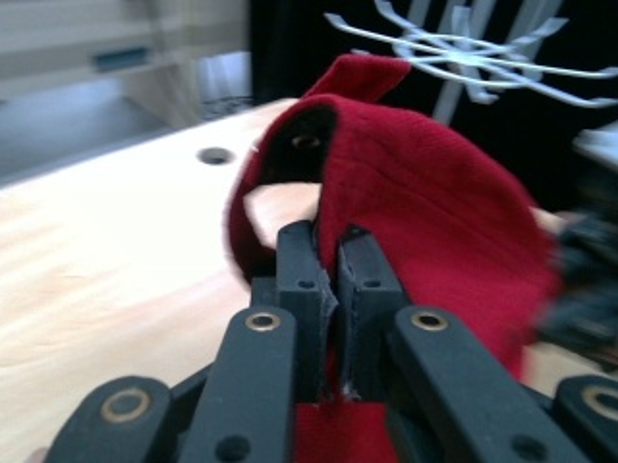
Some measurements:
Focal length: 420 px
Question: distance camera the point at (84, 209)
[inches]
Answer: 17.2

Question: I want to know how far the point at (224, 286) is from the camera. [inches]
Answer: 15.0

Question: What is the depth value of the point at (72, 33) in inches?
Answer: 50.8

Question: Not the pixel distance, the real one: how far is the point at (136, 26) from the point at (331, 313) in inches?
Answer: 65.4

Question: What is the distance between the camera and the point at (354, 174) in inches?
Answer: 4.5

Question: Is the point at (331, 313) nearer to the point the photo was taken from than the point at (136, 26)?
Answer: Yes.

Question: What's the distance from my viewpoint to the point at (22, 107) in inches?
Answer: 73.1

